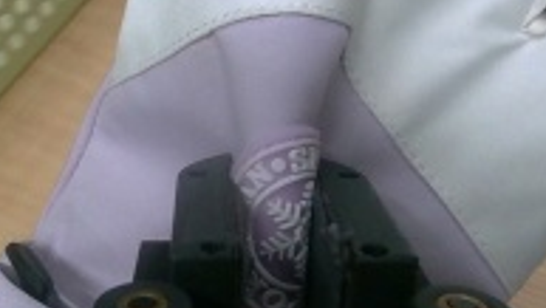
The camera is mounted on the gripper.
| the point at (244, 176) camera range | 0.094m. |
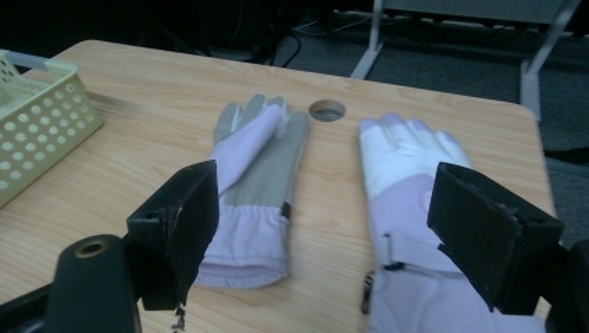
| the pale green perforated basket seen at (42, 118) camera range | 0.342m. |
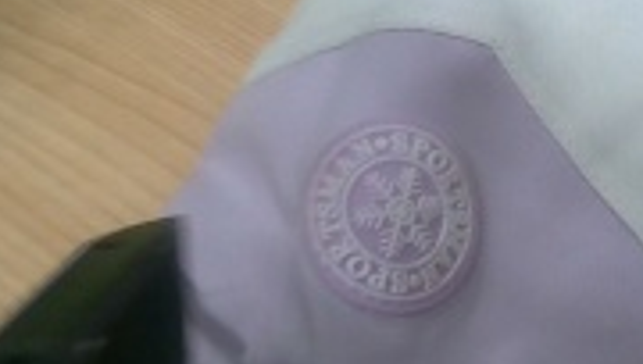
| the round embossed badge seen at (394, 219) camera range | 0.118m. |
